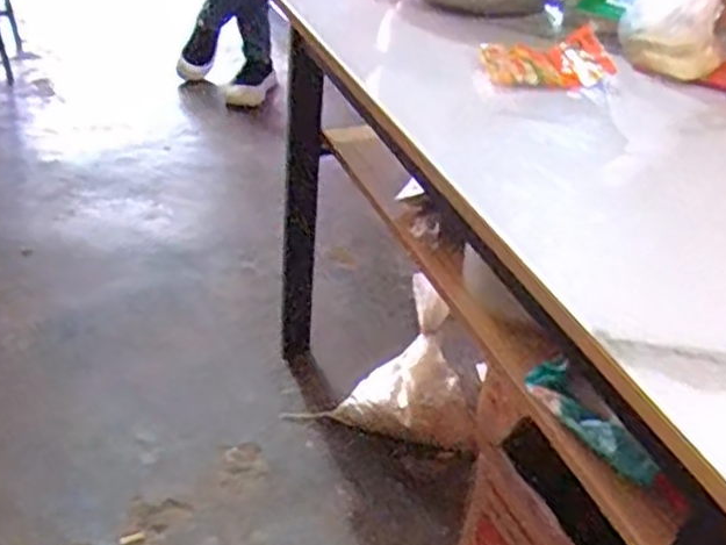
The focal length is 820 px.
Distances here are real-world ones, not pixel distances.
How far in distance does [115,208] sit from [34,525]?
831 mm

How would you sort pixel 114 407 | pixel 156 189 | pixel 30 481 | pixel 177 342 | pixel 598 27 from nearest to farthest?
pixel 598 27 < pixel 30 481 < pixel 114 407 < pixel 177 342 < pixel 156 189

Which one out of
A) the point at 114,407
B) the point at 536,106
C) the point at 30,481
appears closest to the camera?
the point at 536,106

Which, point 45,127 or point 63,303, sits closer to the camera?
point 63,303

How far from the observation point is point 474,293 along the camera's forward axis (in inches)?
35.97

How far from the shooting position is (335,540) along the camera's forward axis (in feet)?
3.877

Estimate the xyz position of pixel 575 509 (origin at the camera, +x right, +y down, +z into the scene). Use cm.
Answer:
(23.2, 25.8, 88.9)

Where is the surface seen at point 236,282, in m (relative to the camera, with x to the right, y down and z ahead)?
(-0.253, 0.021, 1.632)

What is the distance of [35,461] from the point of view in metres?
1.247

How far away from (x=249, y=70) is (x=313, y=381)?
1.285m

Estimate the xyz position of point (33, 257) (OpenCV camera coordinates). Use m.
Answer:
(-0.654, -0.030, 1.618)

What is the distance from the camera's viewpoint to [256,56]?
2.451 meters

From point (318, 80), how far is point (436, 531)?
0.675 metres

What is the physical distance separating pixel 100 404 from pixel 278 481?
12.98 inches

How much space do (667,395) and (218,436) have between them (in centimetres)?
95.6

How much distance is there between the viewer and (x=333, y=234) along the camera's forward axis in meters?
1.712

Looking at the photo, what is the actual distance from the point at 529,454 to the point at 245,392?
0.648 m

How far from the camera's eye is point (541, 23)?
3.663ft

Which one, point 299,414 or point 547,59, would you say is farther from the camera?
point 299,414

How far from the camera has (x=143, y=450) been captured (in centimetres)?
129.1

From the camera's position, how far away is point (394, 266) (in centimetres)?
164.1

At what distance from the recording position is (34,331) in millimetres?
1459

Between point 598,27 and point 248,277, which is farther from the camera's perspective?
point 248,277
